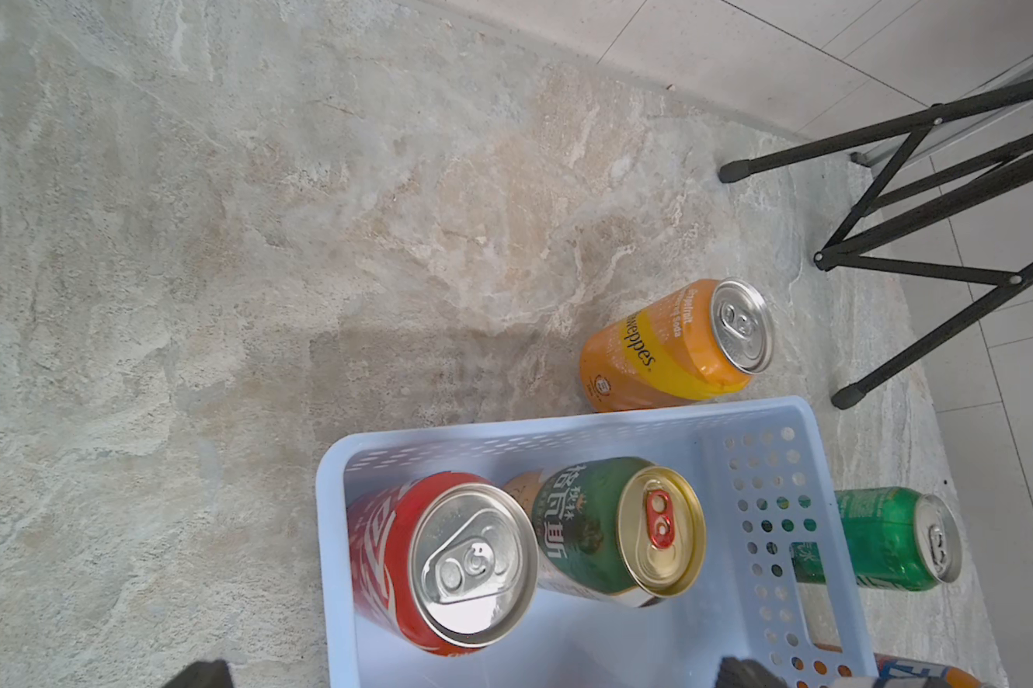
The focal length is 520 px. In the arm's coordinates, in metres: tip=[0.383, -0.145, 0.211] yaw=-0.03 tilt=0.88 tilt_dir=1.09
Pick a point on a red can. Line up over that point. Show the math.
Red can: pixel (443, 547)
Where the gripper would land: (332, 614)
Gap right in the image ~ 0.029 m
Gap up in the image ~ 0.021 m
Image right, in the arm's axes = (cos(yaw), sin(yaw)) = (cos(-0.03), sin(-0.03)) = (1.000, -0.030)
Image up, in the arm's axes = (-sin(yaw), cos(yaw)) = (0.030, 1.000)
Move = gap right * image right + gap up * image up = 0.029 * (1.000, -0.030) + 0.021 * (0.030, 1.000) = (0.030, 0.020) m
Target = tip + move = (0.383, -0.145) + (0.030, 0.020) = (0.413, -0.125) m
Distance to move = sqrt(0.030**2 + 0.020**2) = 0.036 m
Lined up to begin with (within 0.02 m)? 0.036 >= 0.02, so no
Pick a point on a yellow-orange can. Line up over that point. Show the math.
Yellow-orange can: pixel (681, 353)
Where the gripper would land: (332, 614)
Gap right in the image ~ 0.181 m
Gap up in the image ~ 0.118 m
Image right, in the arm's axes = (cos(yaw), sin(yaw)) = (cos(-0.03), sin(-0.03)) = (1.000, -0.030)
Image up, in the arm's axes = (-sin(yaw), cos(yaw)) = (0.030, 1.000)
Move = gap right * image right + gap up * image up = 0.181 * (1.000, -0.030) + 0.118 * (0.030, 1.000) = (0.185, 0.113) m
Target = tip + move = (0.383, -0.145) + (0.185, 0.113) = (0.568, -0.032) m
Distance to move = sqrt(0.185**2 + 0.113**2) = 0.217 m
Lined up to begin with (within 0.02 m)? 0.217 >= 0.02, so no
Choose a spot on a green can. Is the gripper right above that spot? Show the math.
Green can: pixel (614, 512)
Where the gripper would land: (332, 614)
Gap right in the image ~ 0.110 m
Gap up in the image ~ 0.035 m
Image right, in the arm's axes = (cos(yaw), sin(yaw)) = (cos(-0.03), sin(-0.03)) = (1.000, -0.030)
Image up, in the arm's axes = (-sin(yaw), cos(yaw)) = (0.030, 1.000)
Move = gap right * image right + gap up * image up = 0.110 * (1.000, -0.030) + 0.035 * (0.030, 1.000) = (0.111, 0.032) m
Target = tip + move = (0.383, -0.145) + (0.111, 0.032) = (0.494, -0.113) m
Distance to move = sqrt(0.111**2 + 0.032**2) = 0.116 m
Lined up (within 0.02 m)? 0.116 >= 0.02, so no
